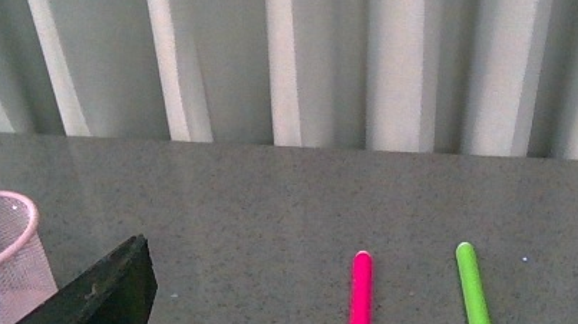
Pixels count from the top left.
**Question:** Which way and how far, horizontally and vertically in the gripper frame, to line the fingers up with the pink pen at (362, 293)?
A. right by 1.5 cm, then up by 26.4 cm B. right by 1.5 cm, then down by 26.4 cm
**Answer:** B

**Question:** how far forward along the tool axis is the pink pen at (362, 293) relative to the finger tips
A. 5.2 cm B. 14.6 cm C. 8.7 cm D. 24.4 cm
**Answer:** D

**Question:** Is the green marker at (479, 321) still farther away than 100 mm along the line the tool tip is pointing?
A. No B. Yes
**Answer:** B

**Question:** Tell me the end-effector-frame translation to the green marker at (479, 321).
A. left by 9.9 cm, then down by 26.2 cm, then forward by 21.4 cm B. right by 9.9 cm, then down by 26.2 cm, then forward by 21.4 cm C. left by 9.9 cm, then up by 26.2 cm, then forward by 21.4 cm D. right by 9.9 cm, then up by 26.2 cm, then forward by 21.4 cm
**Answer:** B

